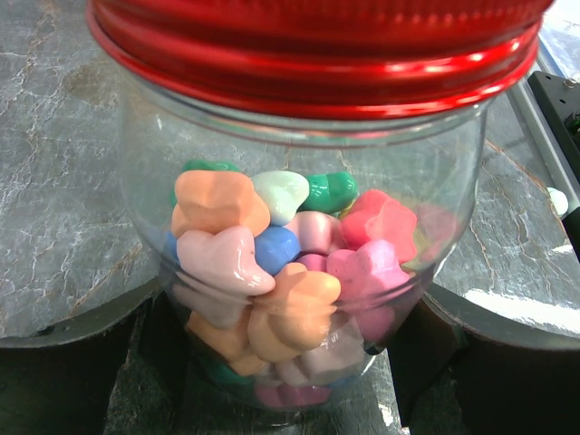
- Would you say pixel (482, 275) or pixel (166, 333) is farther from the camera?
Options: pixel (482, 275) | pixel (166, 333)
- pixel (482, 275)
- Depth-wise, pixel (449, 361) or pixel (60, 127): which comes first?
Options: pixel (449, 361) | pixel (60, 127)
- pixel (449, 361)
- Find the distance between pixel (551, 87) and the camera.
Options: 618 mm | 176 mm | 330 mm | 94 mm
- 330 mm
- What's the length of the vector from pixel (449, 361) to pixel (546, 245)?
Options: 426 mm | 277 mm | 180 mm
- 180 mm
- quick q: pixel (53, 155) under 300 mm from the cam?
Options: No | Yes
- Yes
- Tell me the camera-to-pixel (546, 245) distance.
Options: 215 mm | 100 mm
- 215 mm
